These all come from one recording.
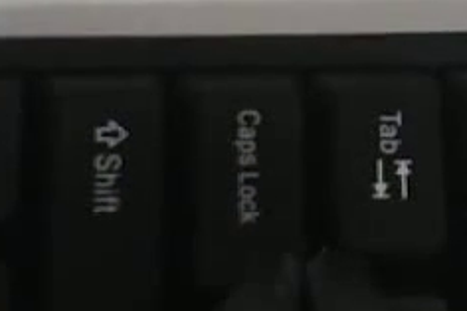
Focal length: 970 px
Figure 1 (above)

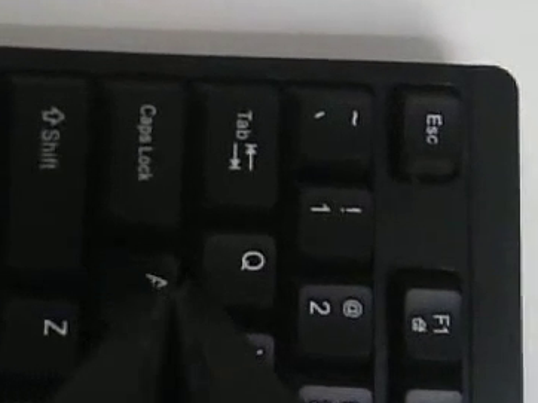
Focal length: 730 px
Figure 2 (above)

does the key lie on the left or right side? left
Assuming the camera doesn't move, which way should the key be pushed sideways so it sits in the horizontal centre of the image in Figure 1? left
